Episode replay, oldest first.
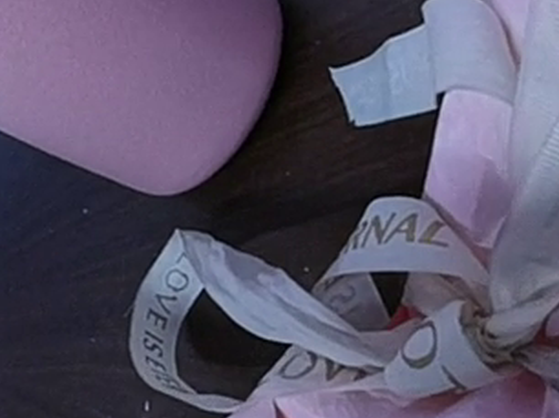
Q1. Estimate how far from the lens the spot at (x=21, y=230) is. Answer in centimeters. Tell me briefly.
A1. Around 48 centimetres.

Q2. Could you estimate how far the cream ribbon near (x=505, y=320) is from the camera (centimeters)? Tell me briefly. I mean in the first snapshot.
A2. Maybe 12 centimetres.

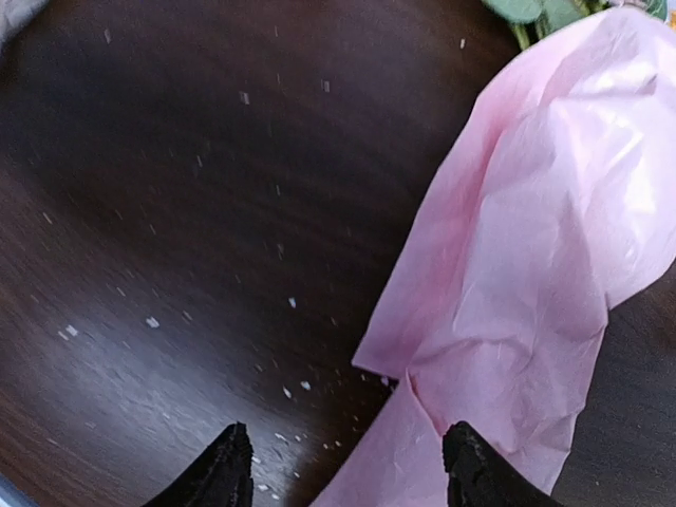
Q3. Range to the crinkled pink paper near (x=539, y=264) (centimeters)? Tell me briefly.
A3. I'd say 14 centimetres.

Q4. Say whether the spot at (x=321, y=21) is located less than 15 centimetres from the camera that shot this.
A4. no

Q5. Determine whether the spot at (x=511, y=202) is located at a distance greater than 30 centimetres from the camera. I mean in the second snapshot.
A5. no

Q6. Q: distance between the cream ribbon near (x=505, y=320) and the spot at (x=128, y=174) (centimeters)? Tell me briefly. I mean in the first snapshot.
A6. Best guess: 20 centimetres.

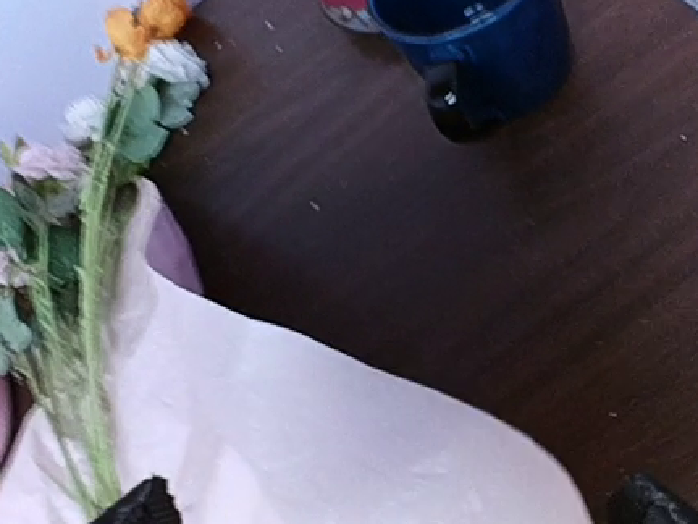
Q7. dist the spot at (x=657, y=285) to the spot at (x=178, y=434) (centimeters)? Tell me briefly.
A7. Roughly 29 centimetres in a straight line.

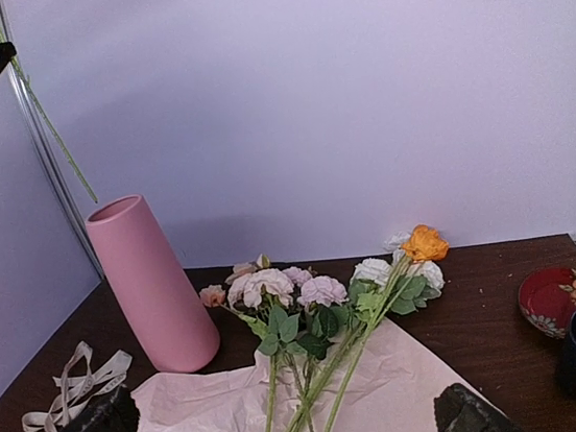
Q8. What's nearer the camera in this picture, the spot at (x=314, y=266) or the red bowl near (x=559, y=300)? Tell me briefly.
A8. That would be the red bowl near (x=559, y=300).

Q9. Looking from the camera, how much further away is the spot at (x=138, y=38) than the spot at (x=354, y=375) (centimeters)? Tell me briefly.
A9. 16 centimetres farther.

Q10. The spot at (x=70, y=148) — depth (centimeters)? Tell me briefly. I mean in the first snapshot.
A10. Roughly 26 centimetres from the viewpoint.

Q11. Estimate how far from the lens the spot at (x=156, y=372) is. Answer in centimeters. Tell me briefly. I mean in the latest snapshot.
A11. Roughly 51 centimetres.

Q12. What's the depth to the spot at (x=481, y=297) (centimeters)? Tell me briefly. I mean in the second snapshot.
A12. Approximately 14 centimetres.

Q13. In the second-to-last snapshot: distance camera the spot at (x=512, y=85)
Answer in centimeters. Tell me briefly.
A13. Somewhere near 24 centimetres.

